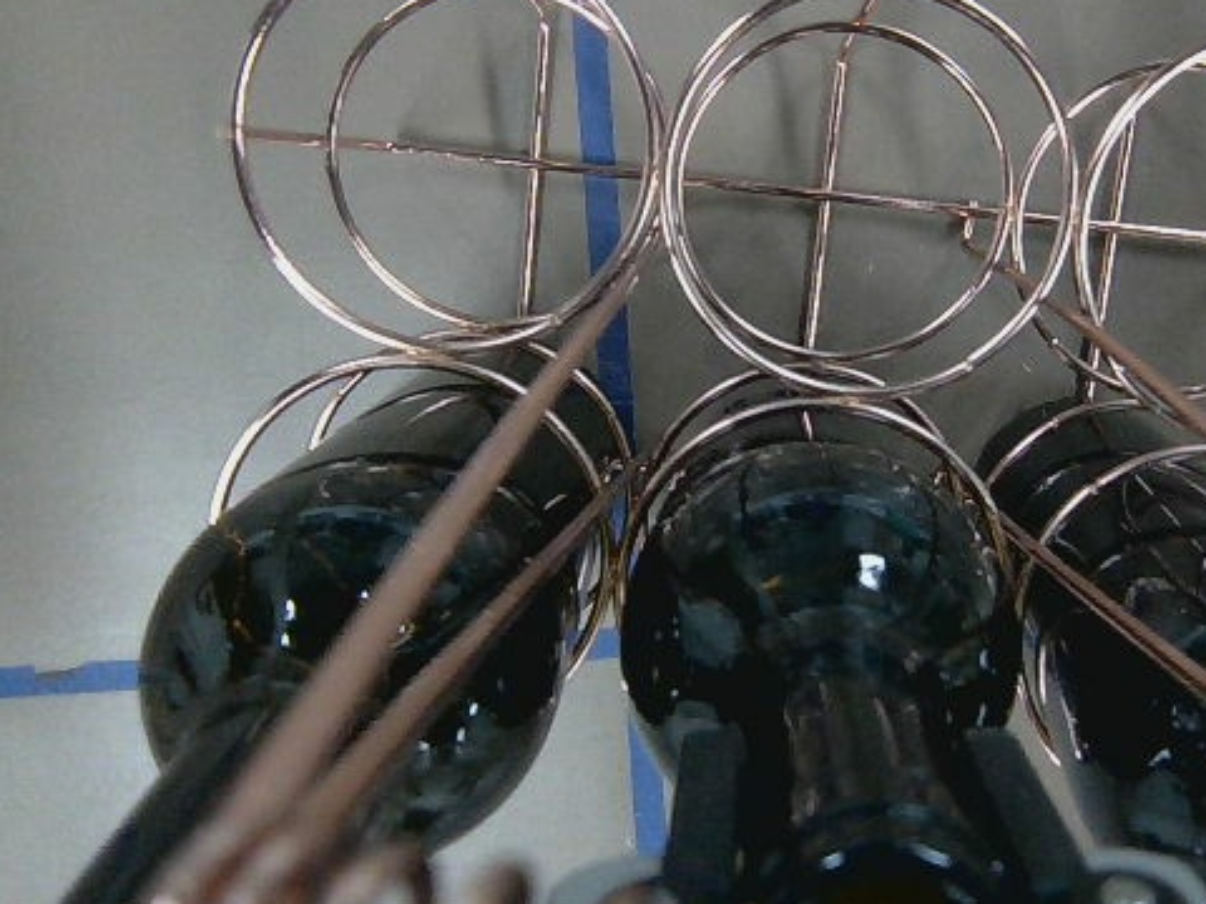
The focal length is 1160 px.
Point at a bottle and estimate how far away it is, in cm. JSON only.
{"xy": [817, 598], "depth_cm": 18.8}
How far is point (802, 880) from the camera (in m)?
0.12
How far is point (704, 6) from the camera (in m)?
0.34
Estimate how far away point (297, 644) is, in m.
0.18
